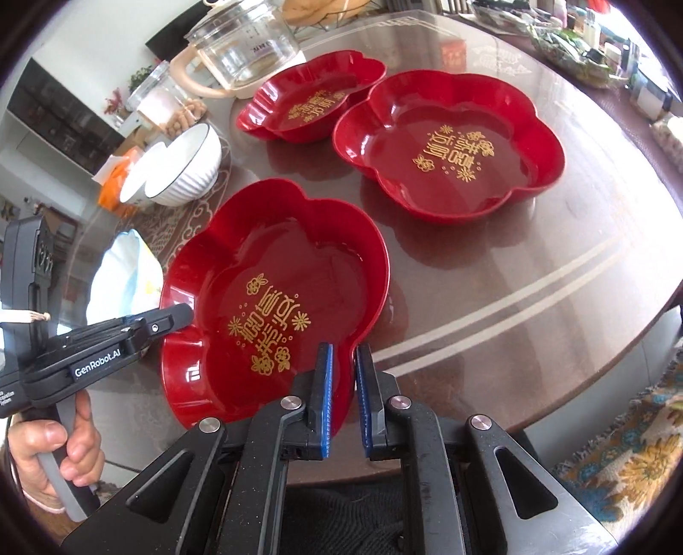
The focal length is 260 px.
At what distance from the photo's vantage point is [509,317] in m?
0.141

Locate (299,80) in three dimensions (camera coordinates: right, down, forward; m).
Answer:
(-0.052, -0.271, 0.276)

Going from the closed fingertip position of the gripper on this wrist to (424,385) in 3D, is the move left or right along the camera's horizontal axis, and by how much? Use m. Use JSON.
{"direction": "right", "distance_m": 0.052}

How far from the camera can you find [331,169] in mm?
226

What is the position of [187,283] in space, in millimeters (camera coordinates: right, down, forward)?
(-125, 1, 193)

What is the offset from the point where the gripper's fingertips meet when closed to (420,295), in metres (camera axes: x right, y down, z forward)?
(0.052, -0.028, 0.036)

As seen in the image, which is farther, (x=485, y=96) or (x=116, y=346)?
(x=485, y=96)

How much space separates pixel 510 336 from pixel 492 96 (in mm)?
210

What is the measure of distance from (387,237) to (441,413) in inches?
4.93

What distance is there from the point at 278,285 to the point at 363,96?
19.1 cm

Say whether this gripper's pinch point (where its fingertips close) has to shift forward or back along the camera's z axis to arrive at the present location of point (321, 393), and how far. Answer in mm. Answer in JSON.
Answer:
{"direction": "back", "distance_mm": 47}

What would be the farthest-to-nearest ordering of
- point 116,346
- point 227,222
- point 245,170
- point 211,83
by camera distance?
point 211,83, point 245,170, point 227,222, point 116,346

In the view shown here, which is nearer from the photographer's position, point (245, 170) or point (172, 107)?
point (245, 170)

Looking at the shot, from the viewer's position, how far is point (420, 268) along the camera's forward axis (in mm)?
171

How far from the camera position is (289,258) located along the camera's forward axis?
185 millimetres

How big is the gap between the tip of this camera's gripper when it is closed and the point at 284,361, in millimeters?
51

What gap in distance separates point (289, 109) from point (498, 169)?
257 mm

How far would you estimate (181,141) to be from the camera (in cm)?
26.8

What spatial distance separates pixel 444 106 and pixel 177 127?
47.2 cm

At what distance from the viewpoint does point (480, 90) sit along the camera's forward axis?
170mm

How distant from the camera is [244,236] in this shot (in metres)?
0.197

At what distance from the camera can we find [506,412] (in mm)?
123

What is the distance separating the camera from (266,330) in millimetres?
174

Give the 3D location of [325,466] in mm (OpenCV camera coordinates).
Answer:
(-8, 126, 148)

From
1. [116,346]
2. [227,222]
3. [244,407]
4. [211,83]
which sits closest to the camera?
[116,346]

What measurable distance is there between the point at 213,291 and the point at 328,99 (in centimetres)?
25.2

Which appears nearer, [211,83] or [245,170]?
[245,170]
